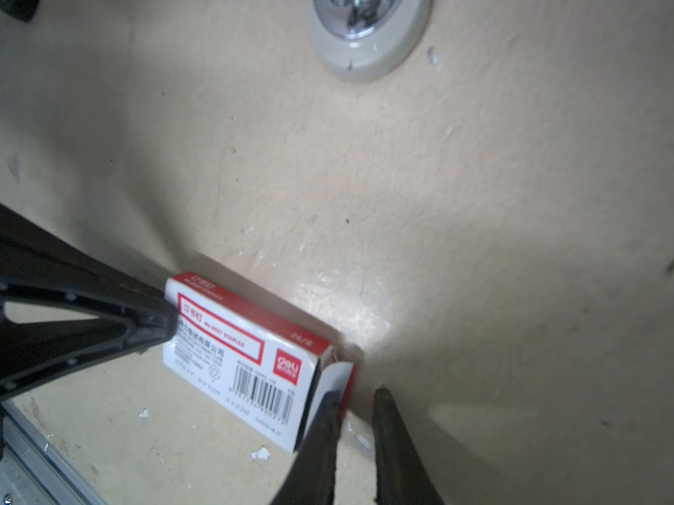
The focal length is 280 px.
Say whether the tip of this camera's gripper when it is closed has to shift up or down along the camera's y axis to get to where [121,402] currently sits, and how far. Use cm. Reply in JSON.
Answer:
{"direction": "down", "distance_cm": 3.0}

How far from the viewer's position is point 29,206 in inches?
7.48

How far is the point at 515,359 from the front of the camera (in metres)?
0.077

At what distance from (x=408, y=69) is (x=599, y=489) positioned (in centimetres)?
12.0

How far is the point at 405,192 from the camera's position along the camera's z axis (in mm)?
85

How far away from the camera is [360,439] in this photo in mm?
103

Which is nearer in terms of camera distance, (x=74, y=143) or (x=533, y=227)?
(x=533, y=227)

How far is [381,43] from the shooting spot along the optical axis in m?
0.075

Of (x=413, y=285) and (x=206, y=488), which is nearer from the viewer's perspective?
(x=413, y=285)

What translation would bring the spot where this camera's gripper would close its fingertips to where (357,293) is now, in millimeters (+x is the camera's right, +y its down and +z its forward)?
(1, -36, 2)

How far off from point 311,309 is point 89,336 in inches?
3.29

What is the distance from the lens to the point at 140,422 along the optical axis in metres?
0.166

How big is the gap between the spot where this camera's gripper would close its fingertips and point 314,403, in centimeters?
1.4

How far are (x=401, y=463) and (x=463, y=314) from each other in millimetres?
40

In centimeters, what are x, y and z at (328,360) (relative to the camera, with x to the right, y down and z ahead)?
(-0.2, 3.5, 9.9)

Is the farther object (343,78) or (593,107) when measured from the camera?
(343,78)

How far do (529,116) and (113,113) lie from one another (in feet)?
0.569

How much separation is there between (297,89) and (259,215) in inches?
1.73

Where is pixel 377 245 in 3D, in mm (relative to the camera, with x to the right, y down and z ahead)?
(13, -2, 91)

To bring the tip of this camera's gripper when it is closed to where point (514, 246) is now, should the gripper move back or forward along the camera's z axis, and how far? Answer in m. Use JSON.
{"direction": "back", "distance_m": 0.021}

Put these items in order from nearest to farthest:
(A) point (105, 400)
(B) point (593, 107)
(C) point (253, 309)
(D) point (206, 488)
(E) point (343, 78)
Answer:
(B) point (593, 107), (E) point (343, 78), (C) point (253, 309), (D) point (206, 488), (A) point (105, 400)

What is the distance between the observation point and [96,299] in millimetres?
107

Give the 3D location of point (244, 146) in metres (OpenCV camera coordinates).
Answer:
(-0.034, -0.037, 0.110)

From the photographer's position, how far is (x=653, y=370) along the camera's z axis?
0.063 m

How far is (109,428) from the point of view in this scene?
0.182 meters

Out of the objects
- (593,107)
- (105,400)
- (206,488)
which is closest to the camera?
(593,107)

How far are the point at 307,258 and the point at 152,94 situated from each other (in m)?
0.099
